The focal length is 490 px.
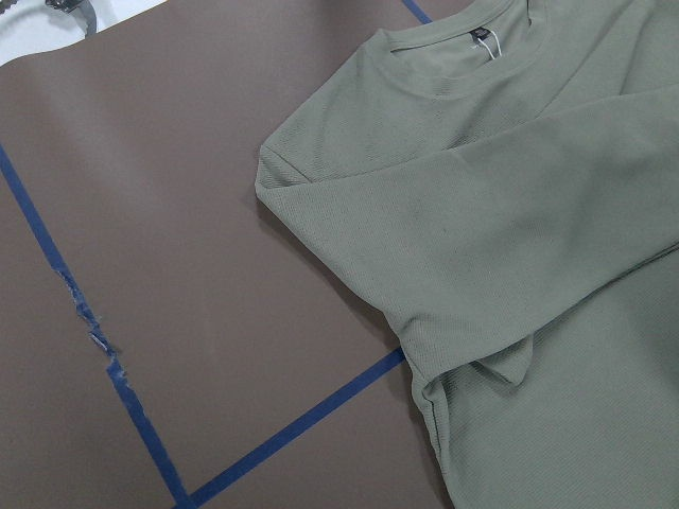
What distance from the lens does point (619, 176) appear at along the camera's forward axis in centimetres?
42.6

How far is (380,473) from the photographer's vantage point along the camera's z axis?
34.3 cm

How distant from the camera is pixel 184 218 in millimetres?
402

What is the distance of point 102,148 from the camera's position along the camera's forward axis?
1.380 feet

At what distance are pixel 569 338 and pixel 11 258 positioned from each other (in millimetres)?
438

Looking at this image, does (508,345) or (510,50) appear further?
(510,50)

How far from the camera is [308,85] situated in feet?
1.484

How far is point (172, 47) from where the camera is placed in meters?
0.461

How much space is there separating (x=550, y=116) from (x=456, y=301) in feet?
0.656

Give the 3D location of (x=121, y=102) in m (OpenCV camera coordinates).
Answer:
(-0.194, -0.138, 0.437)

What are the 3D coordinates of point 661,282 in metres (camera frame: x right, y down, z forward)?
(0.260, 0.020, 0.398)

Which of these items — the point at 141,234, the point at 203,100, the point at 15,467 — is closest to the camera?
the point at 15,467

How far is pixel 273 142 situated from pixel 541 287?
251mm

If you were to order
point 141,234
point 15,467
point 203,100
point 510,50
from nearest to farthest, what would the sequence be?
point 15,467 → point 141,234 → point 203,100 → point 510,50

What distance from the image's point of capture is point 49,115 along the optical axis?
0.429m

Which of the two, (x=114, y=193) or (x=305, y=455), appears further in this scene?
(x=114, y=193)

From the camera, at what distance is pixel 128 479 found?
0.335 m

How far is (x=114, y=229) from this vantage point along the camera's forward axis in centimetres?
39.6

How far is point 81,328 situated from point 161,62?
0.820 ft

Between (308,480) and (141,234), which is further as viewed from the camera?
(141,234)

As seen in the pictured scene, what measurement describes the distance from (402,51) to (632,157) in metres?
0.229

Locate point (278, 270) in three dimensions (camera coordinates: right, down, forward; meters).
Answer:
(-0.049, 0.011, 0.391)

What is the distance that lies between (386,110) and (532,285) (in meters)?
0.198
